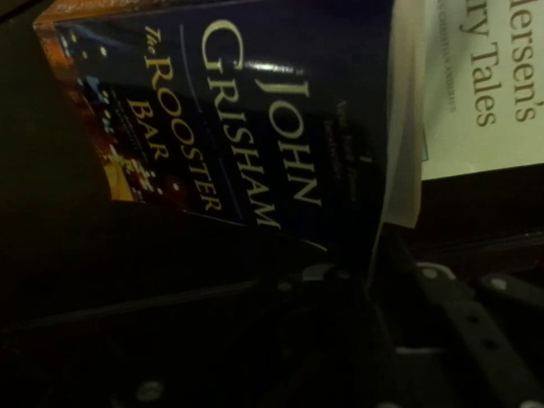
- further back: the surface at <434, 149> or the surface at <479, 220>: the surface at <479, 220>
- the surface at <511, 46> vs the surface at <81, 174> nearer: the surface at <511, 46>
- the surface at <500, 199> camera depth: 246 mm
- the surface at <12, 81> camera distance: 285 mm
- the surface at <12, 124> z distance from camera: 303 mm
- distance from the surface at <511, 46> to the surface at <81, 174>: 284 mm
